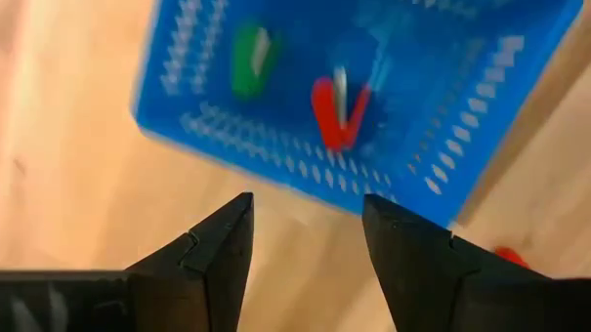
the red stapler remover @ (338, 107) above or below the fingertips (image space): above
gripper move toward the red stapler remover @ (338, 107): 2 centimetres right, 2 centimetres up and 8 centimetres forward
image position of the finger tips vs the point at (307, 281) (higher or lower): higher
